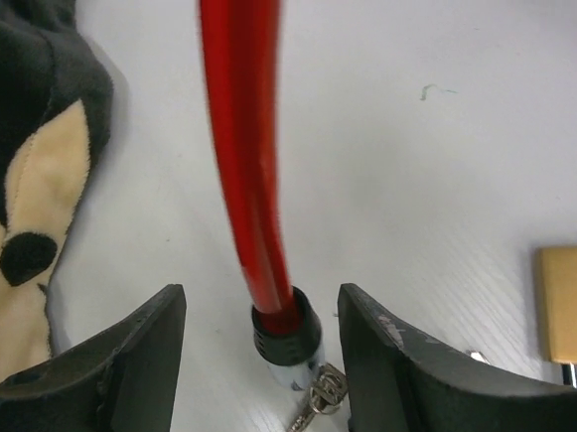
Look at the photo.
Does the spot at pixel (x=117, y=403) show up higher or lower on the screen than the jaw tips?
lower
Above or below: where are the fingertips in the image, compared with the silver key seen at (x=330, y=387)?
above
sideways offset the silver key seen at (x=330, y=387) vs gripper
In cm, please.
right by 3.2
